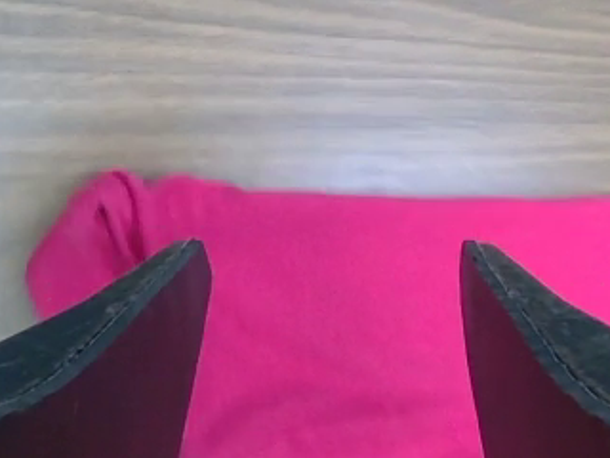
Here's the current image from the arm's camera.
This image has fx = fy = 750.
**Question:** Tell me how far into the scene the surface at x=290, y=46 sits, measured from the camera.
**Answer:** Around 25.6 cm.

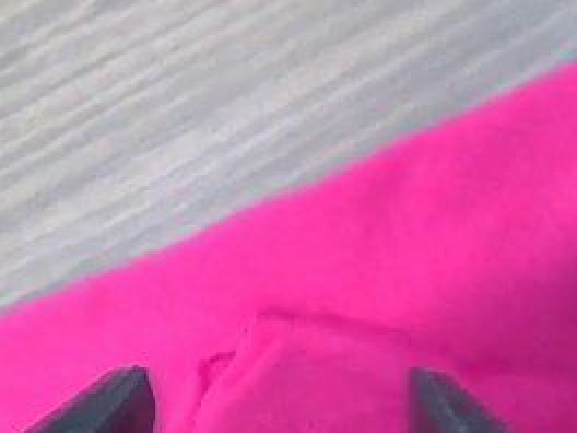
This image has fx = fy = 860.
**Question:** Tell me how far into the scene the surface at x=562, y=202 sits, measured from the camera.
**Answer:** Around 23.1 cm.

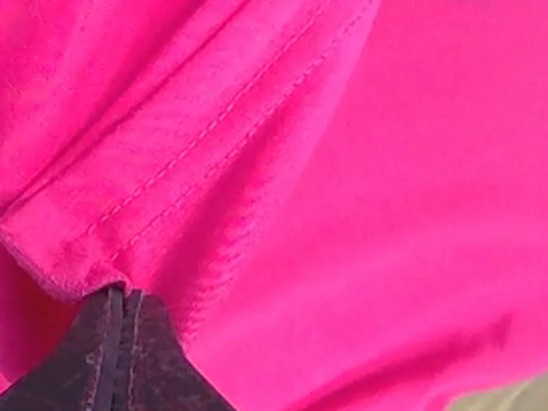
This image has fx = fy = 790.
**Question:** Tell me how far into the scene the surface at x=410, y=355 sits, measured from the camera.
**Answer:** Around 29.2 cm.

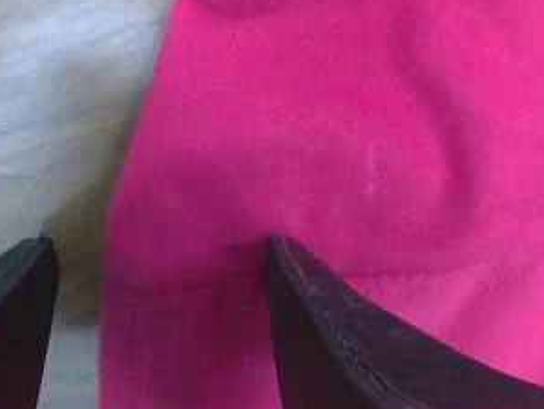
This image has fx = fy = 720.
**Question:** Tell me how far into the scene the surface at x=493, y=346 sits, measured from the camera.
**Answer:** Around 16.0 cm.

